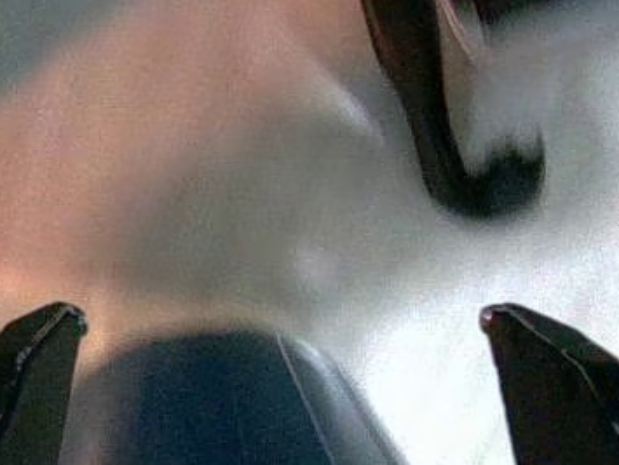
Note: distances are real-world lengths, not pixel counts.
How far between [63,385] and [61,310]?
0.011 m

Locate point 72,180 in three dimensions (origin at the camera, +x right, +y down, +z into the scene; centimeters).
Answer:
(-17.7, -3.9, 51.7)

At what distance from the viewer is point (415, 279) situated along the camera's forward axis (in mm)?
531

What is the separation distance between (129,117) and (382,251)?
20.9 cm

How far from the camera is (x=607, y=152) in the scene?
0.513 m

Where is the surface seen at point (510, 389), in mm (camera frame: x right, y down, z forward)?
(30, 23, 112)

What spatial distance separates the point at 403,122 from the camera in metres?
0.522

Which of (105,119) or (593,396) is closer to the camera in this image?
(593,396)

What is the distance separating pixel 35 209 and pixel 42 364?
1.524 feet

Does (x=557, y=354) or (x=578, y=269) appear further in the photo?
(x=578, y=269)

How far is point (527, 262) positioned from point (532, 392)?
440 mm

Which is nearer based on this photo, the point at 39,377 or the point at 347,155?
the point at 39,377

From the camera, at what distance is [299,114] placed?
517mm

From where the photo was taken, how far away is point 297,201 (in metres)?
0.529

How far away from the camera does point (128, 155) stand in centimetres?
51.5

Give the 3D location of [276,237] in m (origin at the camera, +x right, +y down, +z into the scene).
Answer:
(-0.025, 0.003, 0.533)

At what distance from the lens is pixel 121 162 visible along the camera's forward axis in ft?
1.693

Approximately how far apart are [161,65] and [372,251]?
205 mm

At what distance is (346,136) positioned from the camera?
523mm

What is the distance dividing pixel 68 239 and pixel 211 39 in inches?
7.29

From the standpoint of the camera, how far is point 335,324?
53.5 centimetres
